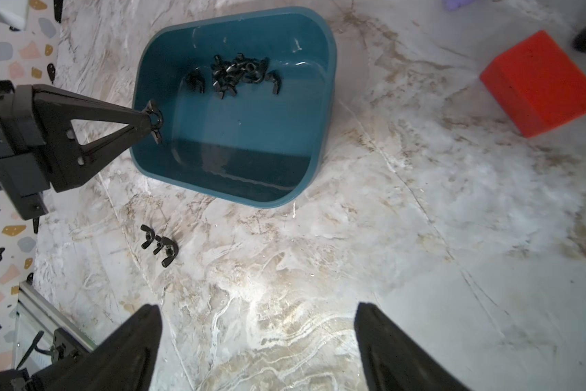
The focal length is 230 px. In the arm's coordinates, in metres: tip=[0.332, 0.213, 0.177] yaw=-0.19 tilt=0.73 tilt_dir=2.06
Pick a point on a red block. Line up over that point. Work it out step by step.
Red block: pixel (532, 78)
Going straight down, the gripper lands at: (336, 250)
Error right in the image ≈ 0.132 m
Error up in the image ≈ 0.121 m
Image right, in the arm's axes = (cos(yaw), sin(yaw)) = (cos(-0.19), sin(-0.19)) = (0.982, -0.189)
Image up, in the arm's axes = (-sin(yaw), cos(yaw)) = (0.189, 0.982)
Move = error right · image right + error up · image up = 0.132 · (0.982, -0.189) + 0.121 · (0.189, 0.982) = (0.152, 0.094) m
Goal = tip + move = (0.332, 0.213) + (0.152, 0.094) = (0.484, 0.307) m
Length of the move = √(0.152² + 0.094²) = 0.179 m
Lined up before moving (within 0.02 m)? 0.179 ≥ 0.02, so no
